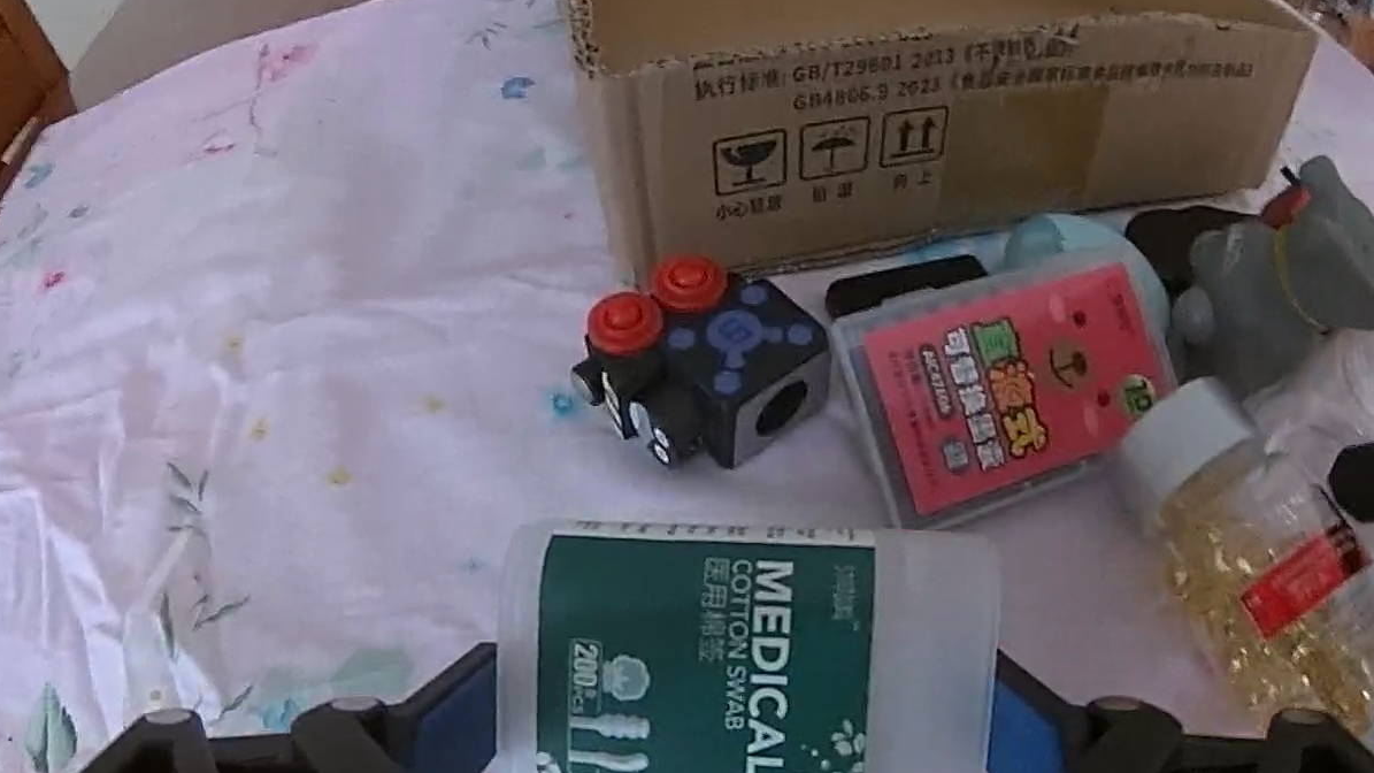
[request] Which way, right or left, should you tell someone standing behind the camera and facing the same way to turn so the pink card case at pixel (991, 384) is straight ahead? Answer in JSON.
[reply] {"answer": "right"}
[request] Pulling the empty cardboard box at pixel (922, 63) to centre it in the picture: is the leading edge its left or right side? Answer in JSON.
[reply] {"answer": "left"}
[request] Where should a robot be, left or right of the empty cardboard box at pixel (922, 63), to pull it away from the side edge of the picture it's nearest? Answer in JSON.
[reply] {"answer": "left"}
[request] In a list sorted by increasing x-coordinate, would an object exactly at the image centre come before or after the pill bottle at pixel (1277, 556)? Answer in JSON.
[reply] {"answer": "before"}
